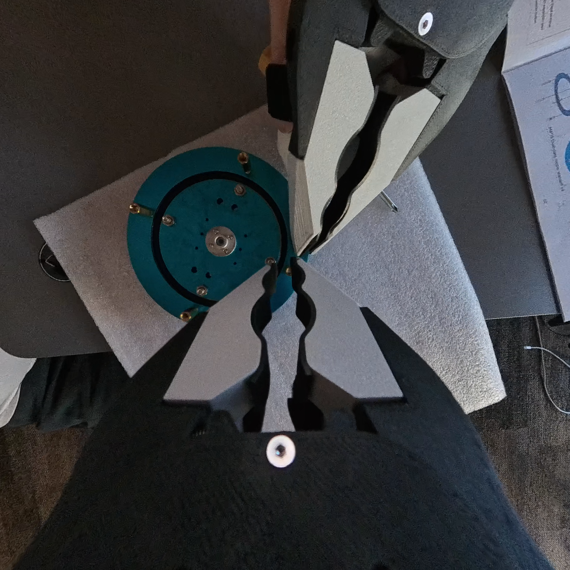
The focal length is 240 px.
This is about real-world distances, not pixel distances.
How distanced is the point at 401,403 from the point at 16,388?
0.402m

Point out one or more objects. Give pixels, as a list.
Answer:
- outer band (141, 249)

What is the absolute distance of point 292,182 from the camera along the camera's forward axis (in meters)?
0.125

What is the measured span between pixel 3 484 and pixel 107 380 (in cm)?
122.6

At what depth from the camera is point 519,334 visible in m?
0.955

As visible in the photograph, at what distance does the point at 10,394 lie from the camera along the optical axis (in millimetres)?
268

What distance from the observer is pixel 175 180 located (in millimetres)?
154

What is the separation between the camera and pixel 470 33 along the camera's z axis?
96mm

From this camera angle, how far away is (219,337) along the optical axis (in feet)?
0.272

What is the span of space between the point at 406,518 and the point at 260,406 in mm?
175

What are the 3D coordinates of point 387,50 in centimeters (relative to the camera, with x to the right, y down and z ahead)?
(4.7, -10.9, 11.1)

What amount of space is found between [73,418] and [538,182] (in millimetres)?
585

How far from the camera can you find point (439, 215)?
0.627ft

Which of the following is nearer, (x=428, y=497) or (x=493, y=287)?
(x=428, y=497)

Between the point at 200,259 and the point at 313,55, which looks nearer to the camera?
the point at 313,55

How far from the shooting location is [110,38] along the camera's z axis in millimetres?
170

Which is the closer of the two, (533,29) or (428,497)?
(428,497)

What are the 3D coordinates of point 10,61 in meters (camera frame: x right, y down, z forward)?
(-0.193, -0.158, 0.169)
